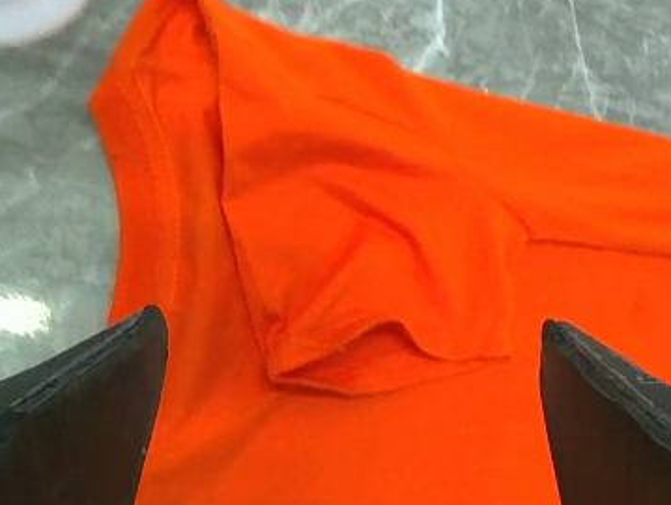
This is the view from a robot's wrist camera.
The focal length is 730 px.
Q: nearer the camera? the surface at [428, 262] or the surface at [505, 47]
A: the surface at [428, 262]
Q: what depth is the surface at [133, 283] at
A: about 33.9 cm
Q: Between the surface at [548, 466] and the surface at [221, 376], which is nearer the lens?
A: the surface at [221, 376]
Q: Tell me the distance from the viewpoint to the surface at [60, 242].
A: about 33.4 cm
Q: For this image, determine the depth of the surface at [316, 232].
A: about 37.3 cm
Q: Give me the direct distance from the surface at [428, 262] to the surface at [548, 466].
A: about 13.6 cm
Q: Could you tell me how far apart the surface at [60, 242] and the surface at [505, 47] really are?
A: about 29.2 cm
